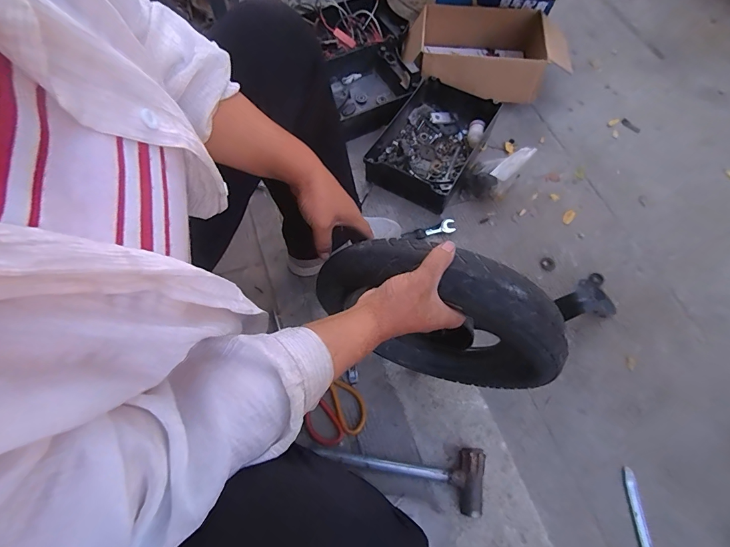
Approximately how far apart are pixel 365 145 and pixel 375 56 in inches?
11.12

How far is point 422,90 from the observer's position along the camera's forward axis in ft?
3.28

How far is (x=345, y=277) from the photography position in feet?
1.58

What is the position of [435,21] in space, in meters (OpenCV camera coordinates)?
(0.213, -0.765, 1.135)

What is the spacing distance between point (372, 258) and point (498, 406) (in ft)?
1.44

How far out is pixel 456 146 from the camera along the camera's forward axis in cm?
96.2

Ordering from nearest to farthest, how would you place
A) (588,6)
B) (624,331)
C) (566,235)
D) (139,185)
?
(139,185)
(624,331)
(566,235)
(588,6)

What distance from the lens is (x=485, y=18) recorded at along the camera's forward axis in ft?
3.53

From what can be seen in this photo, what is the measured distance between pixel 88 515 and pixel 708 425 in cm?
94.1

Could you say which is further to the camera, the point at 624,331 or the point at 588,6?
the point at 588,6

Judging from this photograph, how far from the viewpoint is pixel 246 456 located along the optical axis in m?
0.27

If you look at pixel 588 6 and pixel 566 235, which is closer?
pixel 566 235

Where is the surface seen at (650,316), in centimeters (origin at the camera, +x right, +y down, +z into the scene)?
(60.0, 9.0, 78.6)

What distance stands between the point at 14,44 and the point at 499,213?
2.879ft

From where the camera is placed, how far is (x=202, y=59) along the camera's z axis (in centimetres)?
34.4

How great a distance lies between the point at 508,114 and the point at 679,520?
0.94 meters

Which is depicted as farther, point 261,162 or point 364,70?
point 364,70

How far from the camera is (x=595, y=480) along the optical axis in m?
0.65

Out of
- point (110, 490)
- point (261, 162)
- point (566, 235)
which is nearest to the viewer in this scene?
point (110, 490)

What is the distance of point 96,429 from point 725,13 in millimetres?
2044

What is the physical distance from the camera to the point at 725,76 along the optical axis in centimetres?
114.7

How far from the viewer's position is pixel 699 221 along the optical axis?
2.927 feet

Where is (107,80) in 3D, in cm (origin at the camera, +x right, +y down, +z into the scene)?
(-14.6, -11.0, 21.3)
